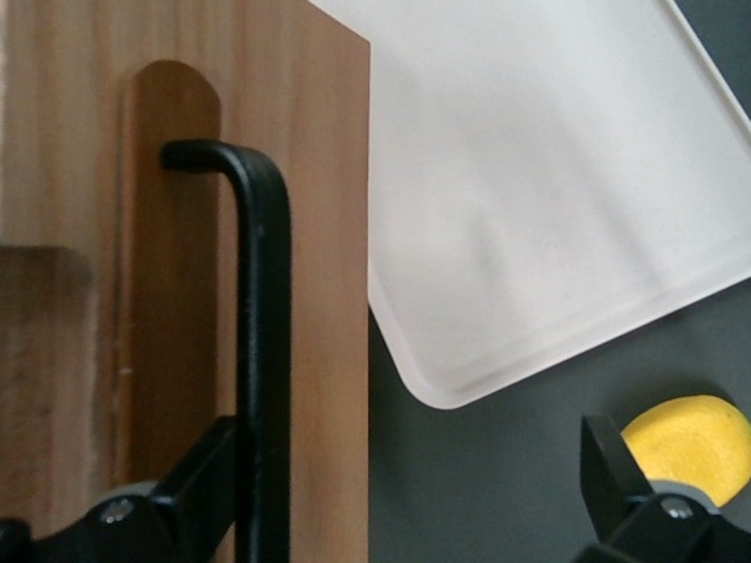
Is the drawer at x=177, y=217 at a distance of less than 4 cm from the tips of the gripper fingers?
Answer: No.
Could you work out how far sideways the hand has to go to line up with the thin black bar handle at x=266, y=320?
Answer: Left 1.2 in.
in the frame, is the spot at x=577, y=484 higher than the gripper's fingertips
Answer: No.
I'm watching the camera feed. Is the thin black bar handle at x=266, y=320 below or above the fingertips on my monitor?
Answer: Above.
